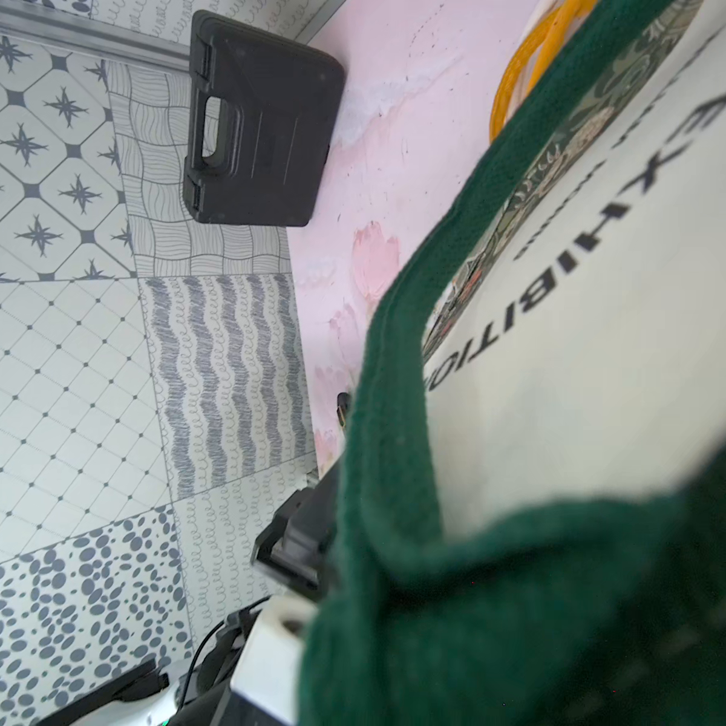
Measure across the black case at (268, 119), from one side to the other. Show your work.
Actual size ≈ 19.0 cm
Edge pixels: (190, 116), (333, 123)
Size in the image = √((333 - 190)² + (123 - 116)²) = 143 px
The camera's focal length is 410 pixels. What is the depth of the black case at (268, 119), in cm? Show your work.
Depth = focal length × actual size / size in the image = 410 × 19.0 / 143 = 54.5 cm
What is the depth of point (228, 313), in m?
0.743
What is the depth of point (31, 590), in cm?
57.1
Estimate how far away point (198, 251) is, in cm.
70.8
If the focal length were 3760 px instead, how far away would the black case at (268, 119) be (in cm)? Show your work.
Depth = focal length × actual size / size in the image = 3760 × 19.0 / 143 = 499.6 cm
